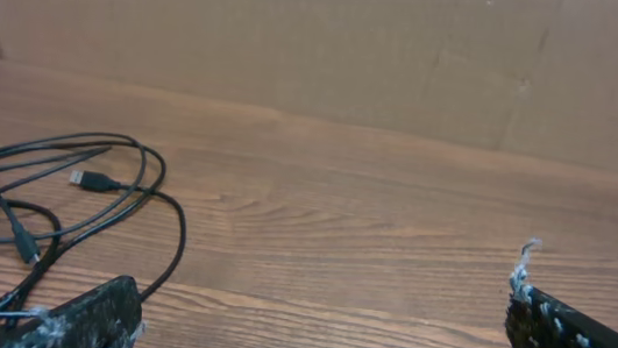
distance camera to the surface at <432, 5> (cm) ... 53
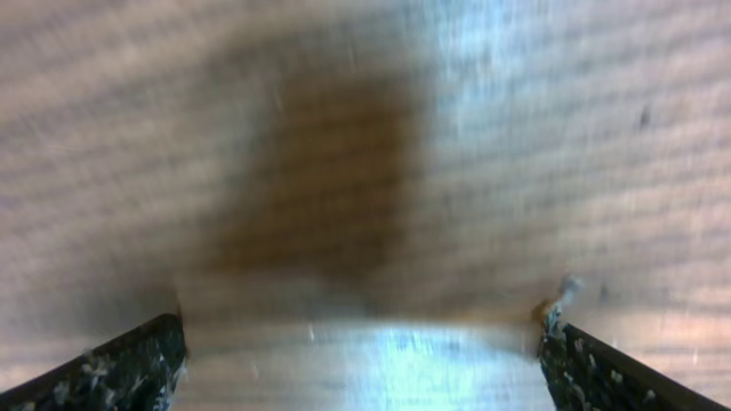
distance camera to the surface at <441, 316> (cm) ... 9
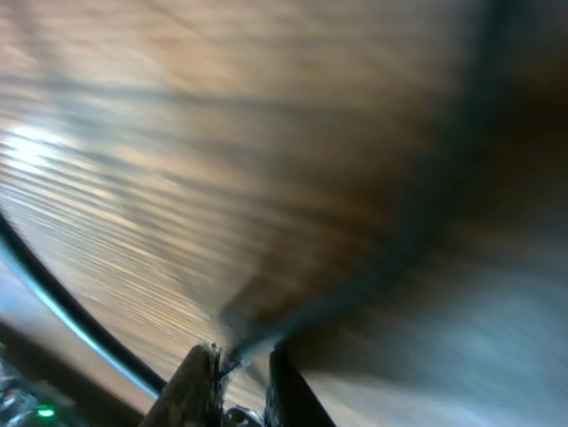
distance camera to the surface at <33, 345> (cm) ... 38
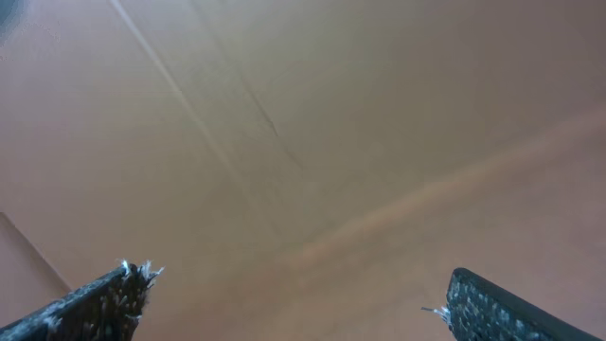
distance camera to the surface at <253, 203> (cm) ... 69
